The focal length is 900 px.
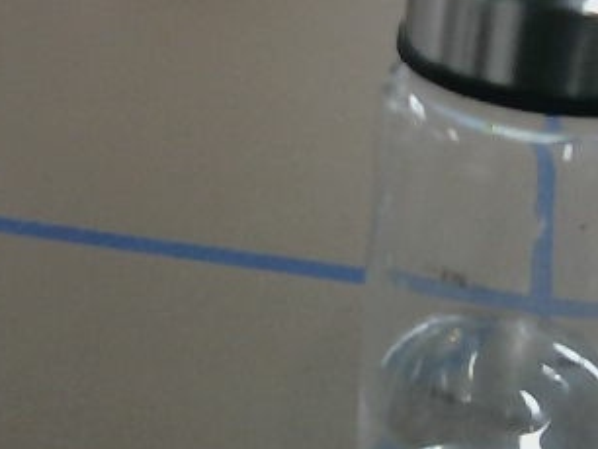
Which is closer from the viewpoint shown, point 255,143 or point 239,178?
point 239,178

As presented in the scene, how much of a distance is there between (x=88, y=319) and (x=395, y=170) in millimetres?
194

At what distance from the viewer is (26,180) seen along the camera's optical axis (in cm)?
40.6

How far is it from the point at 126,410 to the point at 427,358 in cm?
14.4

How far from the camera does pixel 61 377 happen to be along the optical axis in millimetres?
301

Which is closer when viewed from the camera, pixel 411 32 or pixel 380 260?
pixel 411 32

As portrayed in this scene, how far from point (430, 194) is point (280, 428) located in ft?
0.478

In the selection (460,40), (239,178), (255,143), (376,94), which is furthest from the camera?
(376,94)

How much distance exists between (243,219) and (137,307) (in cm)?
6.8

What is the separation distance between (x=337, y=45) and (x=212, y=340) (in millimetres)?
277

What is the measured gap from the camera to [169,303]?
1.093 ft

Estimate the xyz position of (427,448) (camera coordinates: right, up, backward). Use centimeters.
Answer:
(2.5, -4.4, -17.8)

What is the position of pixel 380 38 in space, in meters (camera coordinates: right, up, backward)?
(0.051, 0.117, -0.559)

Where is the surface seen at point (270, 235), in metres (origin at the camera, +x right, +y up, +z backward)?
(-0.011, -0.004, -0.371)

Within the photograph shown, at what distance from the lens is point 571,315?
0.550 ft

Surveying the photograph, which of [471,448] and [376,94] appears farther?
[376,94]

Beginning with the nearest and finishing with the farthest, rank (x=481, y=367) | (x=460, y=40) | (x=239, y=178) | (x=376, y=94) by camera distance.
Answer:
(x=460, y=40), (x=481, y=367), (x=239, y=178), (x=376, y=94)

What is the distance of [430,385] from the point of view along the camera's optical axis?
6.79 inches

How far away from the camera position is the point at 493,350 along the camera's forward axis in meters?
0.166

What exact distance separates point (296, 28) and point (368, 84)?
9.4 centimetres

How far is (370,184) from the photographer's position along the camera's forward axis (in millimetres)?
407

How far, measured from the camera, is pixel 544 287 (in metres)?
0.162

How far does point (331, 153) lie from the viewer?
430 millimetres
